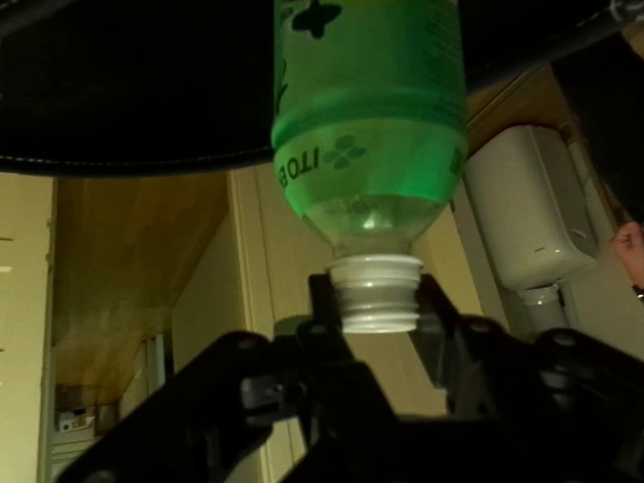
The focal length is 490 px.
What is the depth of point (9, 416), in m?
1.42
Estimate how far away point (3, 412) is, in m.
1.42
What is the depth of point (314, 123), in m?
0.14
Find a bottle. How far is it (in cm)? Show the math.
Position in the image: (369, 141)
Endpoints: (274, 166), (461, 166)
Size in the image = 461 - 274 = 187 px
Actual size ≈ 5.8 cm
Distance = focal length × actual size / size in the image = 490 × 5.8 / 187 = 15.2 cm
